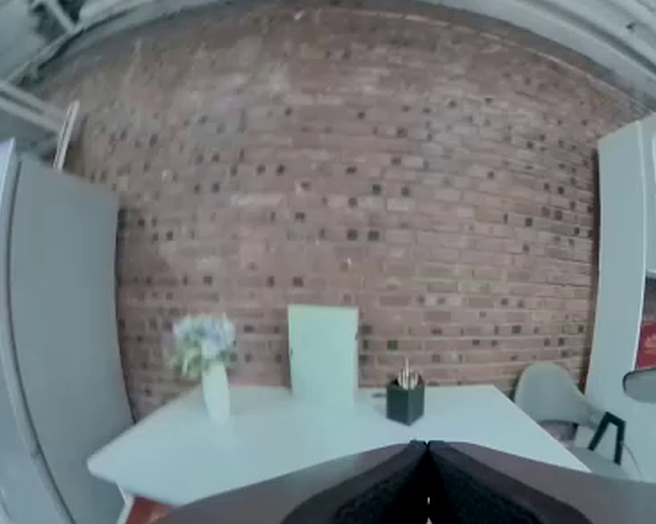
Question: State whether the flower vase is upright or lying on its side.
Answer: Upright

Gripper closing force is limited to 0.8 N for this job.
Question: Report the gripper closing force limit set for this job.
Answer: 0.8 N

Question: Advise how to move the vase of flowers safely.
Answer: Grip the vase gently around its body and keep it upright so it doesn't tip.

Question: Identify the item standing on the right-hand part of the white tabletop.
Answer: It is a dark, box-shaped holder with thin sticks or pencils poking out of the top.

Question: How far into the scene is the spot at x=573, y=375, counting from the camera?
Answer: About 33.0 in from the camera.

